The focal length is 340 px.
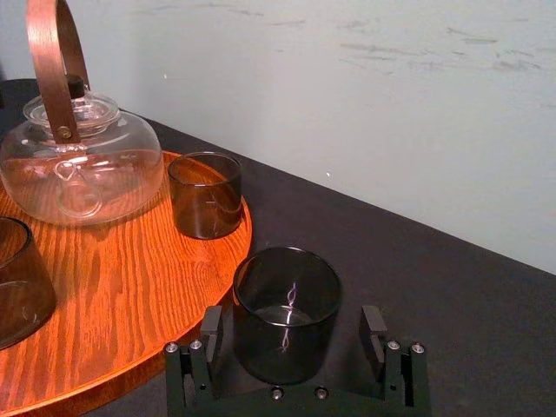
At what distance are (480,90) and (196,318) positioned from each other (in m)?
0.311

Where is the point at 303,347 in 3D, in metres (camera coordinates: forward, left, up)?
(0.195, -0.014, -0.076)

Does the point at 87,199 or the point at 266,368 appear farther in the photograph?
the point at 87,199

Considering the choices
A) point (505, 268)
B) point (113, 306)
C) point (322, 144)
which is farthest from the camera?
point (322, 144)

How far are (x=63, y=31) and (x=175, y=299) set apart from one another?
27.9 centimetres

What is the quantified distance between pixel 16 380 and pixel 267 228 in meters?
0.223

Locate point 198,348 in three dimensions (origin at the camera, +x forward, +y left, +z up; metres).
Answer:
(0.149, 0.036, -0.059)

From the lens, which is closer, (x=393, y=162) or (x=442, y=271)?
(x=442, y=271)

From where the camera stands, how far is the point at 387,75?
34.4 cm

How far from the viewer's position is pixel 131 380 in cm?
19.8

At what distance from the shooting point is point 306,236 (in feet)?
1.131

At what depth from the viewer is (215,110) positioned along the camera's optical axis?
49.5 centimetres

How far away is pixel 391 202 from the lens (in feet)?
1.306

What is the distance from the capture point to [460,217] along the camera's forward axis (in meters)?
0.361

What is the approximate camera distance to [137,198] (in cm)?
32.8

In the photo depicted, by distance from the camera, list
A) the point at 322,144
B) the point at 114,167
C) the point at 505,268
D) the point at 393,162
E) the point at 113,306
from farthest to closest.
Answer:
1. the point at 322,144
2. the point at 393,162
3. the point at 505,268
4. the point at 114,167
5. the point at 113,306

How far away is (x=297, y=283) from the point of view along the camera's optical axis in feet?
0.818

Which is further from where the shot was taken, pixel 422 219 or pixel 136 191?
pixel 422 219

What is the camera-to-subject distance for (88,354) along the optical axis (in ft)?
0.712

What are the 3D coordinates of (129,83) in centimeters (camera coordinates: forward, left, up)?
(58.4, 25.9, 22.4)

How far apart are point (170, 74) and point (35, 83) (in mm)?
384

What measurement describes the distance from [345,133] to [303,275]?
0.212m

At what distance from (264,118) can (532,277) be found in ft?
1.130
